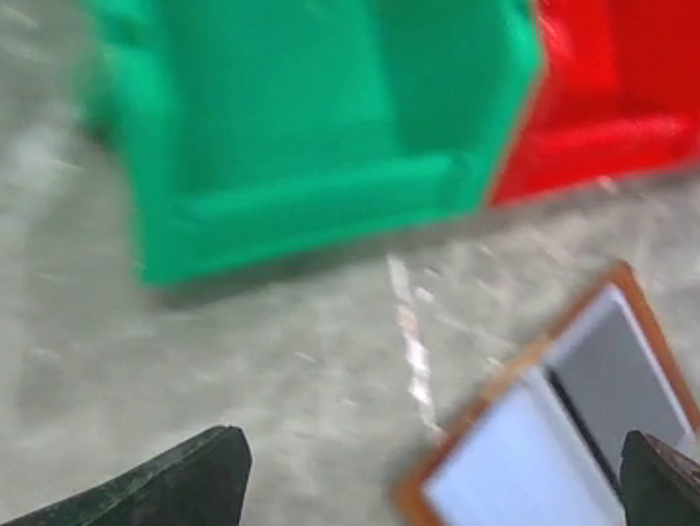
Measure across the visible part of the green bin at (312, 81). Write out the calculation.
Physical size ≈ 13.7 cm
Edge pixels: (86, 91), (536, 36)
Size in the image = sqrt((536 - 86)^2 + (91 - 36)^2) = 453 px
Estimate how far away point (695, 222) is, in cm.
38.1
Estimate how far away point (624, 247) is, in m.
0.355
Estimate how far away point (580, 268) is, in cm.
34.1
